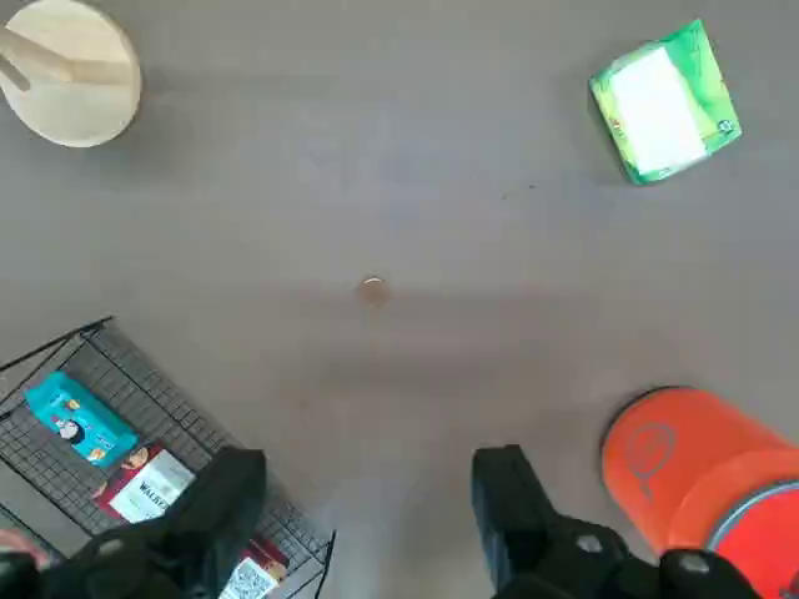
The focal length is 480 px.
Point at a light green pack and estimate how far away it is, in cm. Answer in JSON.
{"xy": [662, 96], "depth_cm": 48.7}
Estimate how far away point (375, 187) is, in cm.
55.5
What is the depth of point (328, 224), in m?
0.563
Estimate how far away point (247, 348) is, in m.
0.591
